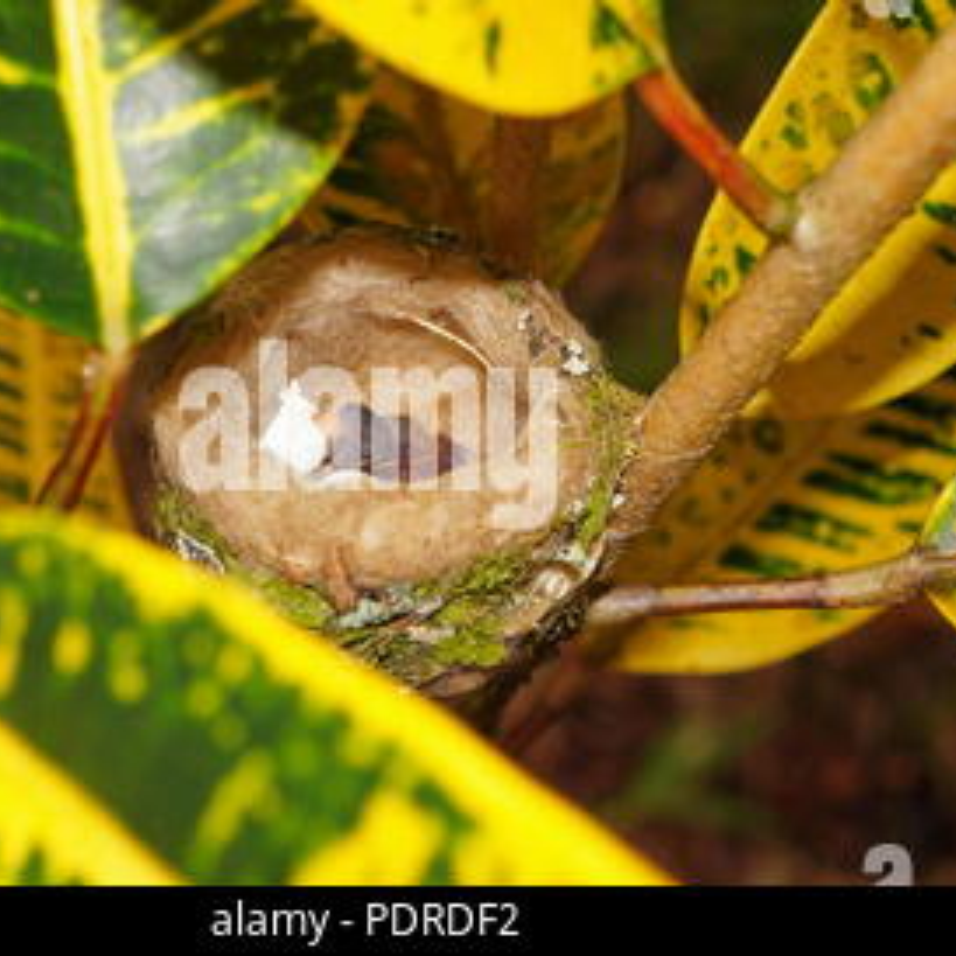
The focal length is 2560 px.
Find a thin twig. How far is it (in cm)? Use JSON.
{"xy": [716, 152], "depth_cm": 21.5}
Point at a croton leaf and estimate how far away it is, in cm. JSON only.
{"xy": [148, 737], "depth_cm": 18.3}
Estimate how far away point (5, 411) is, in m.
0.327
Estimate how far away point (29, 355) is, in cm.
32.3
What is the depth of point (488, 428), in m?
0.285
